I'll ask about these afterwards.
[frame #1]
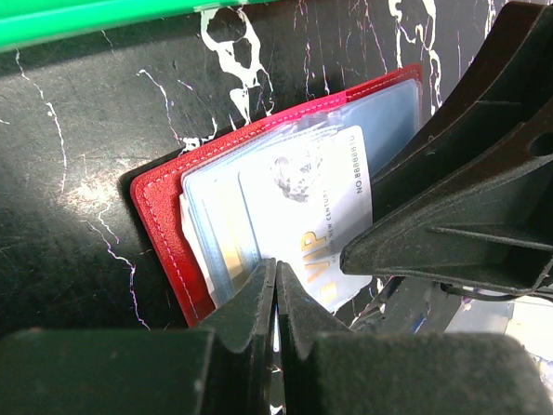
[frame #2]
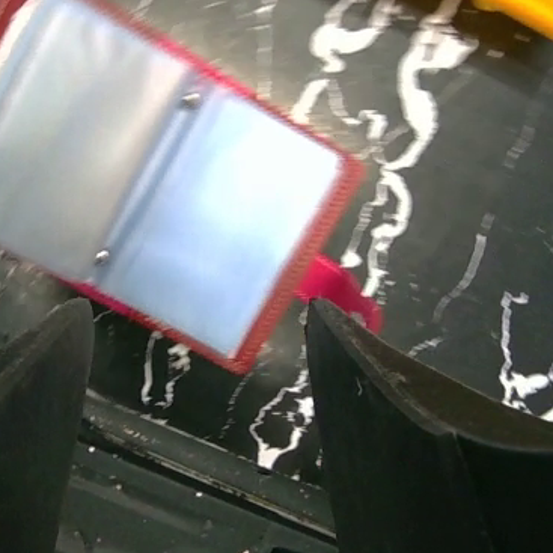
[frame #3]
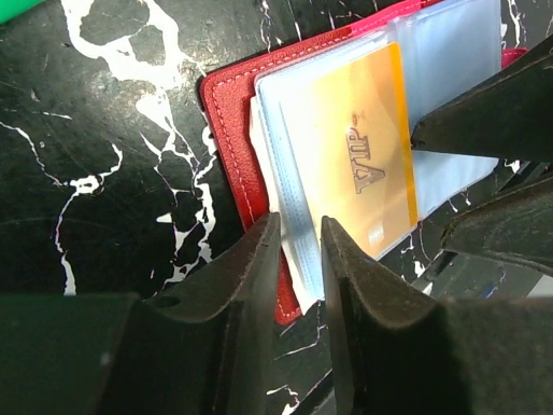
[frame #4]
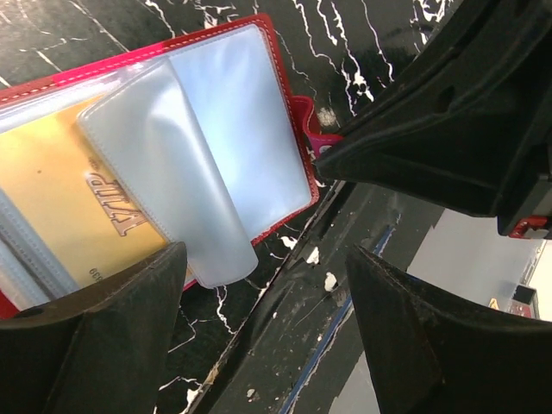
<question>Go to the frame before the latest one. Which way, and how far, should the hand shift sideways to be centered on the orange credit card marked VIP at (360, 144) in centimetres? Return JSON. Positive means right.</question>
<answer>{"right_cm": 2.3}</answer>
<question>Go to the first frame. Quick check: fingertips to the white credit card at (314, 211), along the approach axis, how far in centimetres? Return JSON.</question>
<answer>{"estimate_cm": 1.7}</answer>
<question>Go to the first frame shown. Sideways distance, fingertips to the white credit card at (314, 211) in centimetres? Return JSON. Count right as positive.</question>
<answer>{"right_cm": 1.6}</answer>
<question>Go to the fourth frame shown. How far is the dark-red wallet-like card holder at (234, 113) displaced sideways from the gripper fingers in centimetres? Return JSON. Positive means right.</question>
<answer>{"right_cm": -1.4}</answer>
